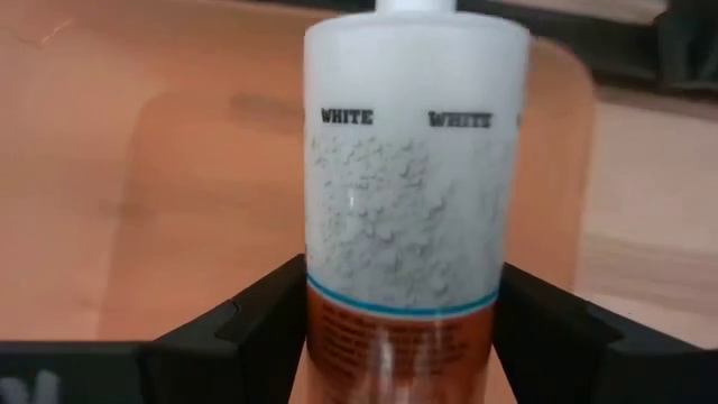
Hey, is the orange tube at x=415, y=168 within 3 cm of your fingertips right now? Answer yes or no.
No

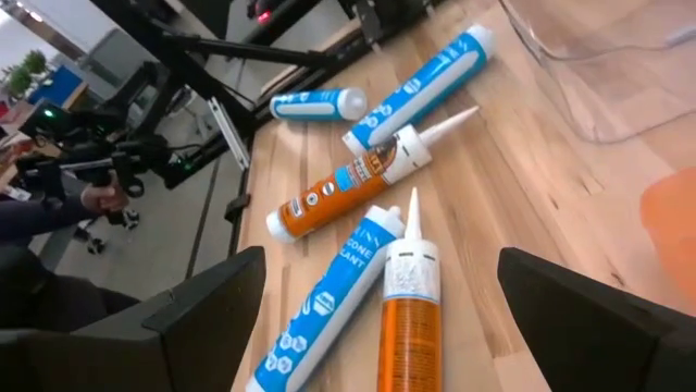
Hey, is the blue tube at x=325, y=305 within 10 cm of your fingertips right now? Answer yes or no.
No

